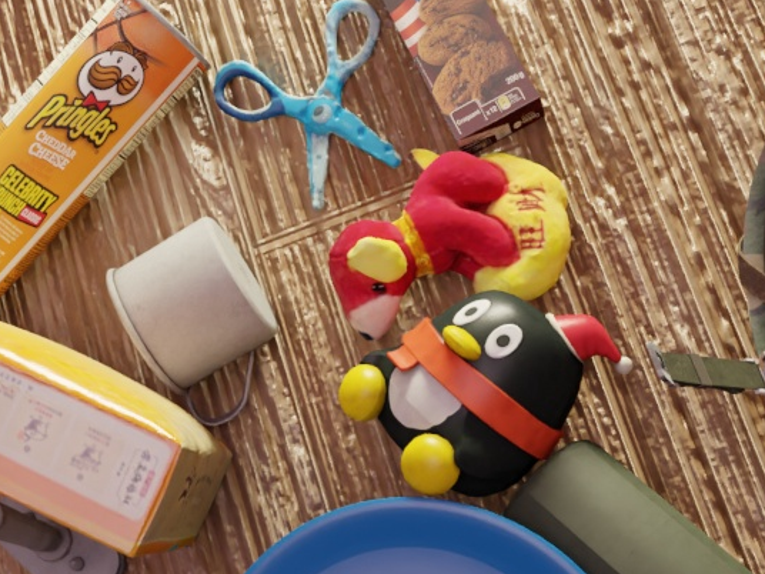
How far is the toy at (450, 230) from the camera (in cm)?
72.6
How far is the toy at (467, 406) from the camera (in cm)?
68.1
